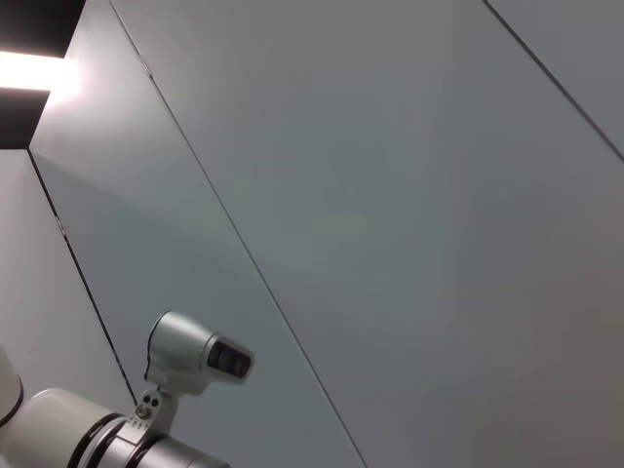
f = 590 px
Question: How far away from the viewer does point <573, 439> sit?
Answer: 49.2 cm.

Question: Judging from the image, how far is point <135, 30> from point <573, 439>?
Answer: 78.2 cm.

Question: Work out how far point <217, 229> is from point <279, 376>.
Answer: 21.1 cm.

